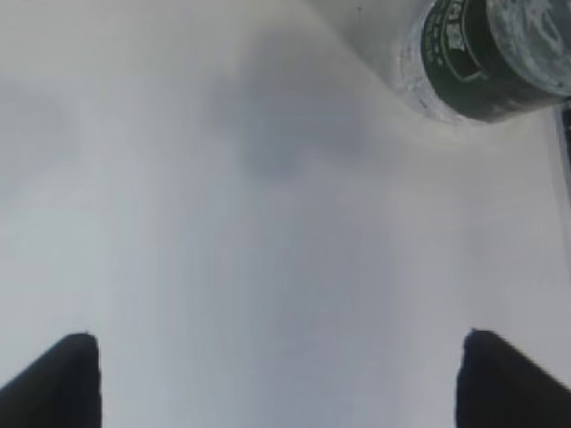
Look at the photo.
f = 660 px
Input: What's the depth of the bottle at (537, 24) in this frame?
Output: 19.5 centimetres
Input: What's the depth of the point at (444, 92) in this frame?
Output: 26.0 centimetres
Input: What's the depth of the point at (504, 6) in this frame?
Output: 20.5 centimetres
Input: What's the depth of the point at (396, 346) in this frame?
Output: 29.5 centimetres
